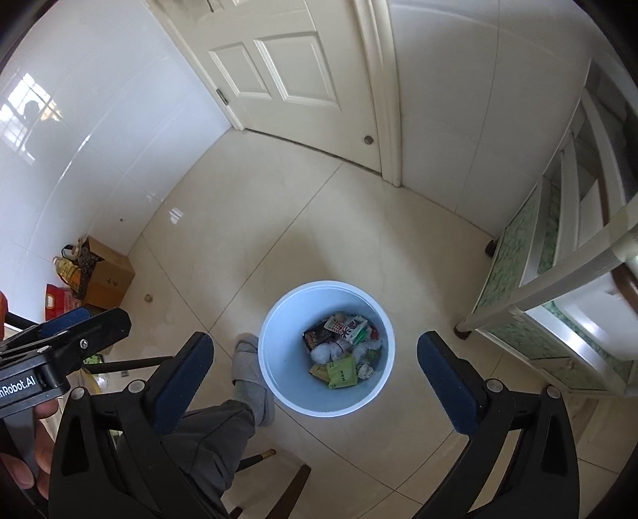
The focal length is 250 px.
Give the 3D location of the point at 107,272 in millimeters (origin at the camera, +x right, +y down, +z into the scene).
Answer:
(-921, 42, 813)

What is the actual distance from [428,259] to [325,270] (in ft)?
0.994

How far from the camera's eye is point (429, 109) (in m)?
0.420

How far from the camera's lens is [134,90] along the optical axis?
2.116ft

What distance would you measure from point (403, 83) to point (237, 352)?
81.5 cm

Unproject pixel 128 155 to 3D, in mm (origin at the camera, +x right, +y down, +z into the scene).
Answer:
(-846, -488, 810)

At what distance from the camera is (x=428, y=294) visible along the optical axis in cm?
61.7

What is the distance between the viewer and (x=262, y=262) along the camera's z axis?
78.8cm

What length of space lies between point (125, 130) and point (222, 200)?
60.3 centimetres

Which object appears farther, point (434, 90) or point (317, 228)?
point (317, 228)

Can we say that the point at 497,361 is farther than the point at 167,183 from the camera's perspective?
No

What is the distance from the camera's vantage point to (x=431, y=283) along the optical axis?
0.624 metres

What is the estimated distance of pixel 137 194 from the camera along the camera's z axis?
95.7cm

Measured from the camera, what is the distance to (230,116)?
103.0 centimetres

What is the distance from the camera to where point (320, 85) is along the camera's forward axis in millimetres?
565

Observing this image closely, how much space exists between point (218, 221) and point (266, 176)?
10.25 inches

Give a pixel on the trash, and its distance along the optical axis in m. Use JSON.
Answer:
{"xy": [343, 355], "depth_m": 0.557}

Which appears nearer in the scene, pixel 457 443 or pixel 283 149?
pixel 457 443
